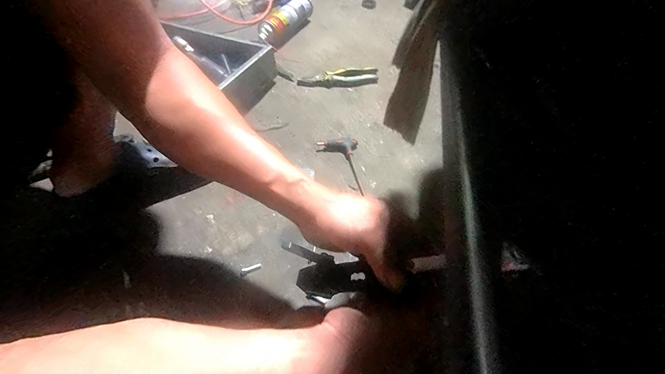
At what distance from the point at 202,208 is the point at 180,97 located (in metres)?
0.232

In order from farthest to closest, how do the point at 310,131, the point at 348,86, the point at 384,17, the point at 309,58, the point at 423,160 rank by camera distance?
1. the point at 384,17
2. the point at 309,58
3. the point at 348,86
4. the point at 310,131
5. the point at 423,160

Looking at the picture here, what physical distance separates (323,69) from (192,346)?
26.17 inches

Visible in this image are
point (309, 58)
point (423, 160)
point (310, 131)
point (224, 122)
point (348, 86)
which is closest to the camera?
point (224, 122)

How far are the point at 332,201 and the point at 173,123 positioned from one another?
0.166m

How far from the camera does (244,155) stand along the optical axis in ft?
0.893

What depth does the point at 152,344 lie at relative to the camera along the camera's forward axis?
0.195 meters

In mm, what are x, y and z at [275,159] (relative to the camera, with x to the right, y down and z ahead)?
(-56, -27, 275)

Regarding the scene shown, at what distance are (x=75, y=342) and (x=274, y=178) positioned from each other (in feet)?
0.581

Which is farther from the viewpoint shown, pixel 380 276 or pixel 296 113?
pixel 296 113

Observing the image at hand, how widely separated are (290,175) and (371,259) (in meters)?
0.109

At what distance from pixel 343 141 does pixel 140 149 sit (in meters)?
0.339

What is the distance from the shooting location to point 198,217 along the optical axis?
444mm

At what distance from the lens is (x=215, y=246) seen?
1.364 feet

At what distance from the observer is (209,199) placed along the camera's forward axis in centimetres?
46.5

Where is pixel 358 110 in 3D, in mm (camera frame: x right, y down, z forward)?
(58, -172, 632)

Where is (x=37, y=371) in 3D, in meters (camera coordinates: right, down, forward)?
(-0.165, 0.103, 0.156)

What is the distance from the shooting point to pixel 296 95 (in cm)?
66.6

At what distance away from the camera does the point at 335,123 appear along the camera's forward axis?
60.4 centimetres

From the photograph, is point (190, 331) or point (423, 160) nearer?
point (190, 331)

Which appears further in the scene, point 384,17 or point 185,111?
point 384,17

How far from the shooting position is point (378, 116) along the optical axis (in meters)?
0.625

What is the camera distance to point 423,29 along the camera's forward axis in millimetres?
216
